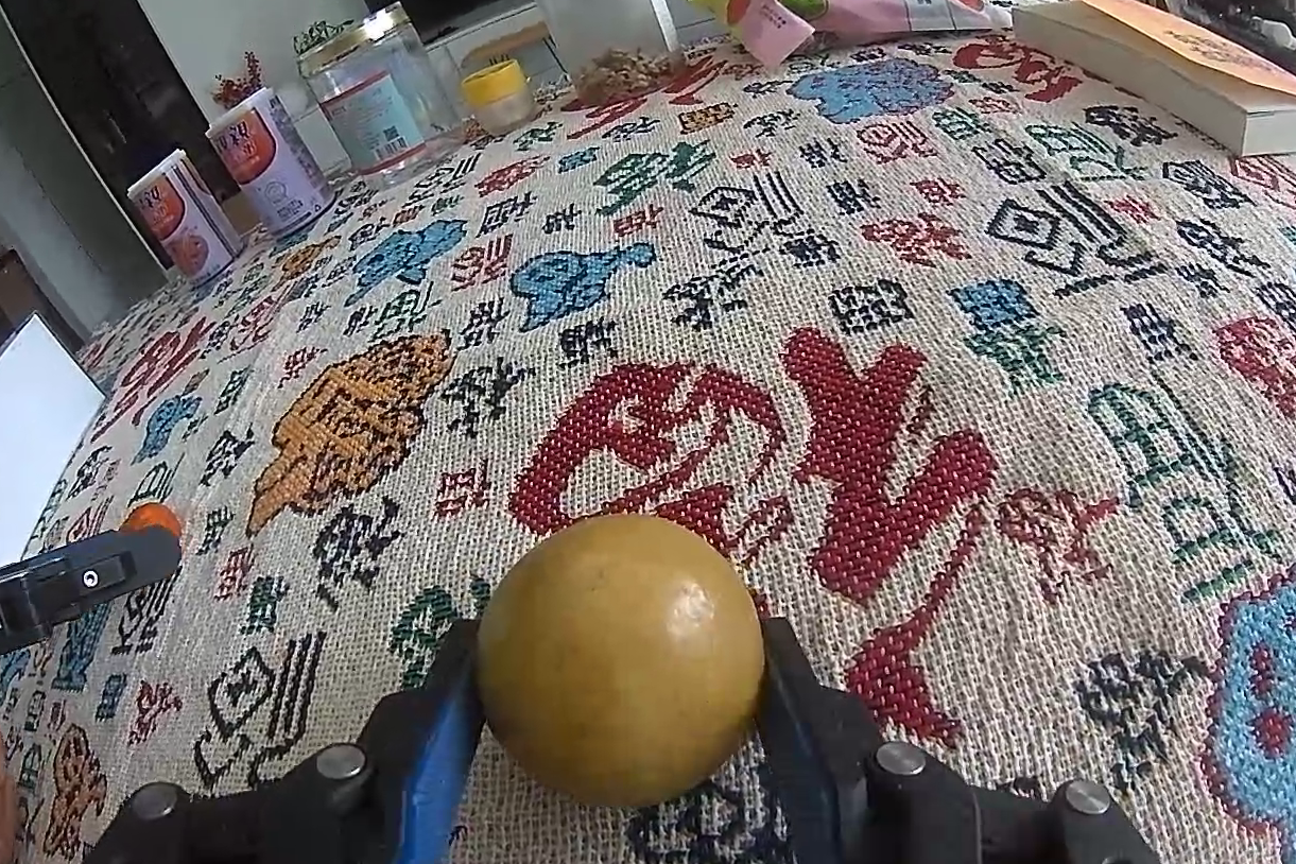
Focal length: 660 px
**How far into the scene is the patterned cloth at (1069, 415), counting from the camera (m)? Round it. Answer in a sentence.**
The camera is 0.13 m from the patterned cloth at (1069, 415).

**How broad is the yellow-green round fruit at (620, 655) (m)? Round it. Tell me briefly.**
Best guess: 0.05 m.

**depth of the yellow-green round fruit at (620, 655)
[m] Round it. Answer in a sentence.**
I'd estimate 0.09 m.

